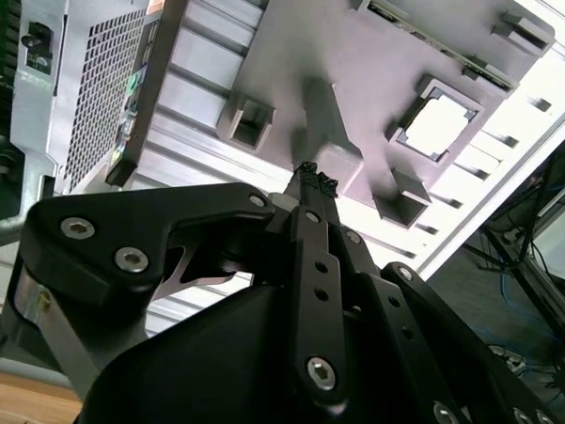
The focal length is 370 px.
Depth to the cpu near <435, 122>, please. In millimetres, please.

324 millimetres

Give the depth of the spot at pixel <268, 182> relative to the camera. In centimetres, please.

38.5 centimetres

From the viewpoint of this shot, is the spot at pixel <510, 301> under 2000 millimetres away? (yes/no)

Yes

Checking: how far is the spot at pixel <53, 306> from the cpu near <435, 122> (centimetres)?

32.3 centimetres

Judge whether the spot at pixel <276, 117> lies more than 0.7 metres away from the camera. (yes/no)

No

